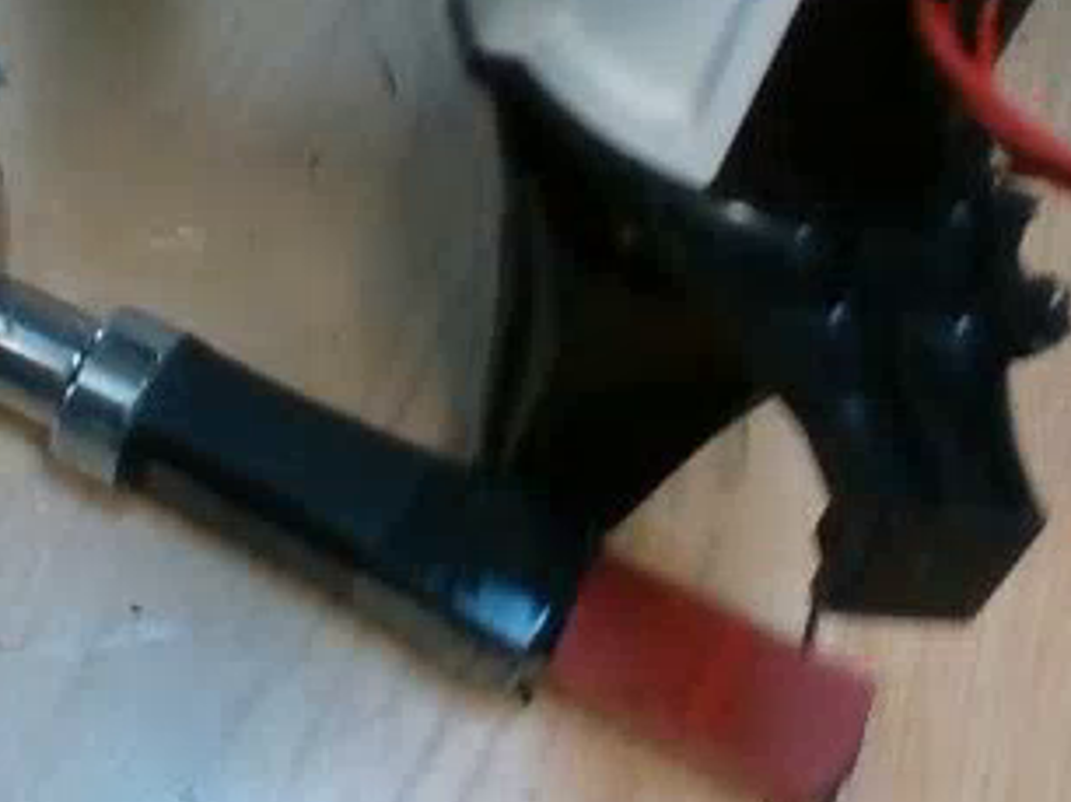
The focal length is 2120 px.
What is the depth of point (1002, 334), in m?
0.24
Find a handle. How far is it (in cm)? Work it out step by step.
Position in the image: (425, 541)
Edges: (146, 387), (561, 619)
Size in the image = √((561 - 146)² + (619 - 387)²) = 475 px
Actual size ≈ 7.1 cm
Depth = focal length × actual size / size in the image = 2120 × 7.1 / 475 = 31.7 cm
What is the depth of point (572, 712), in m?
0.33
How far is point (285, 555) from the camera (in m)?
0.33
